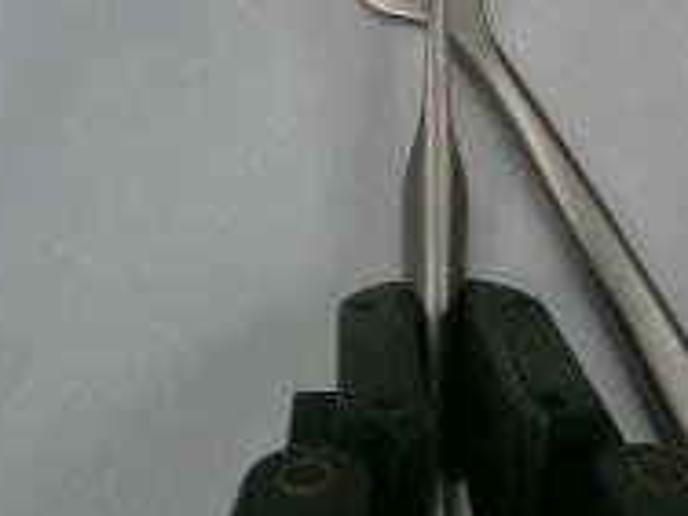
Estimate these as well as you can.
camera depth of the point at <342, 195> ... 11.7 cm
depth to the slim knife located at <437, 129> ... 11.5 cm
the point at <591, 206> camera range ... 11.5 cm
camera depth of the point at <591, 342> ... 11.3 cm
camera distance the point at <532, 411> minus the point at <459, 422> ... -2.1 cm
